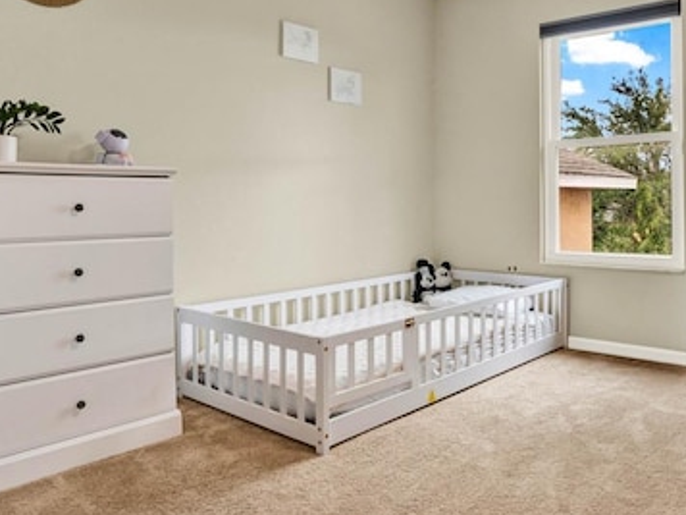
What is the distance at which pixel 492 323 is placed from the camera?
3.35 metres

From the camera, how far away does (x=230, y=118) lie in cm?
338

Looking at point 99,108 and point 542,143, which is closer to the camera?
point 99,108

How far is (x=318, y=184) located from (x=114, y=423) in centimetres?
177

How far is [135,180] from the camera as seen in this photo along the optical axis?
8.55 ft

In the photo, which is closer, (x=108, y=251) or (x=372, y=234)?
(x=108, y=251)

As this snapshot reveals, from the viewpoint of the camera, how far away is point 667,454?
2248 millimetres

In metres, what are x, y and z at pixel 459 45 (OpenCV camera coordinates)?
(0.84, -1.53, 4.30)

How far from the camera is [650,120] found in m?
3.44

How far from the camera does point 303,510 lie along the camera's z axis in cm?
205

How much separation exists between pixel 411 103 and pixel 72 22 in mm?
2202

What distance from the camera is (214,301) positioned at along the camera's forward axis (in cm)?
335

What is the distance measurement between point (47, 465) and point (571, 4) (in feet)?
11.7

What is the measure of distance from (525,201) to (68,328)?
275 cm

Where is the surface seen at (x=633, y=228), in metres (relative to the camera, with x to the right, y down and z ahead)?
(1.77, -0.17, 3.57)

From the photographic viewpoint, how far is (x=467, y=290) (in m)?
4.03

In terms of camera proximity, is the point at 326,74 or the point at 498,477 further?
the point at 326,74

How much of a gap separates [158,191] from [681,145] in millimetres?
2759

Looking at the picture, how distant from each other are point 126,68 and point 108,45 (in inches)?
4.7

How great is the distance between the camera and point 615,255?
3.65m

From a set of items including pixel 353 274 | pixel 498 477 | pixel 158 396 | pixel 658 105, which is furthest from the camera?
pixel 353 274

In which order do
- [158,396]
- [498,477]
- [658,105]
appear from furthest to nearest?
[658,105]
[158,396]
[498,477]

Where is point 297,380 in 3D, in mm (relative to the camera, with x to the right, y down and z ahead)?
(-167, 493, 2639)
